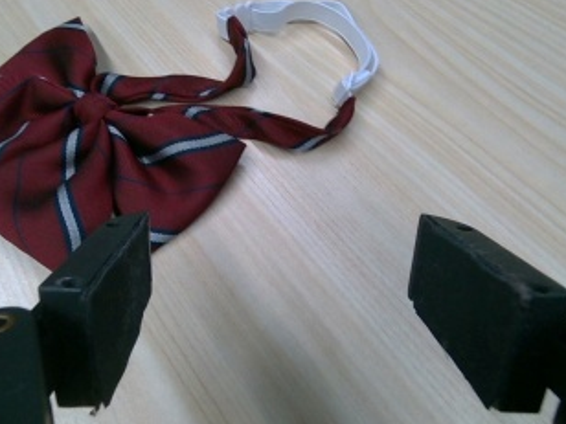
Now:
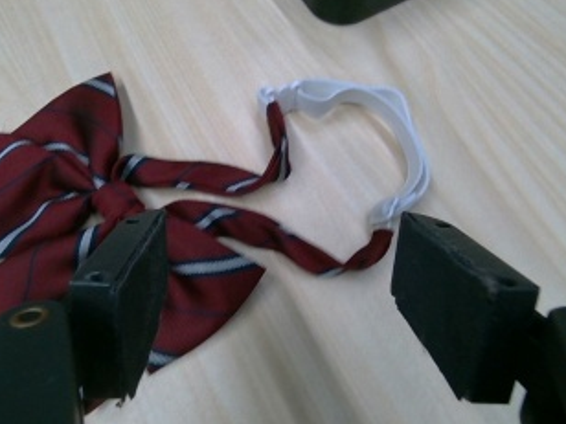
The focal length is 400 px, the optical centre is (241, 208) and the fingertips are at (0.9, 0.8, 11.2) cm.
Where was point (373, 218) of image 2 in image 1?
[336, 100]
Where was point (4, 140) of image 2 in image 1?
out of view
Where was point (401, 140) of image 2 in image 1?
[348, 39]
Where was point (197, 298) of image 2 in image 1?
[184, 176]
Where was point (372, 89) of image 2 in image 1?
[317, 1]
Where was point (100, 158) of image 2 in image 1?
[78, 76]
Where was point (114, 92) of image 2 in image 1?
[85, 30]
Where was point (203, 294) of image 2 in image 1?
[190, 170]
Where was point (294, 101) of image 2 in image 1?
[251, 21]
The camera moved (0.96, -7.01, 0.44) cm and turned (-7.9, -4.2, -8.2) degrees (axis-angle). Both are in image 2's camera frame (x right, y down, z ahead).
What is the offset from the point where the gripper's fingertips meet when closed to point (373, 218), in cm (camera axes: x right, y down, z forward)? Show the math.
In image 1: (336, 100)
Lens distortion: small
Corrected for the turn = (336, 100) rotated by (7.9, 4.2, 8.2) degrees = (393, 53)
Parallax in y = 53 - 218 = -165 px
Pixels from centre = 53 - 208 = -155 px
Depth = (focal length × move down - pixels from centre × move ahead) / parallax = (400 × (-7.01) - (-155) × 0.44) / (-165) = (-2804 - (-68.2)) / (-165) = -2735.8 / (-165) = 16.6 cm
Right of the camera = (x - centre x) × depth / focal length = (373 - 241) × 16.6 / 400 = 5.5 cm
Down from the camera = (y - centre y) × depth / focal length = (218 - 208) × 16.6 / 400 = 0.4 cm
Offset = (right, down, depth) - fingertips = (5.5, 0.4, 16.6) - (0.9, 0.8, 11.2) = (4.6, -0.4, 5.4) cm
Between the fingers? no
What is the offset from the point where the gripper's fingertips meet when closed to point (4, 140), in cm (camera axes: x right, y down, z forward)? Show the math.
In image 1: out of view, so can't triangulate
Depth ≈ 17.3 cm
Right of the camera = (x - centre x) × depth / focal length = (4 - 241) × 17.3 / 400 = -10.3 cm
Down from the camera = (y - centre y) × depth / focal length = (140 - 208) × 17.3 / 400 = -2.9 cm
Offset = (right, down, depth) - fingertips = (-10.3, -2.9, 17.3) - (0.9, 0.8, 11.2) = (-11.2, -3.7, 6.1) cm
Between the fingers? no
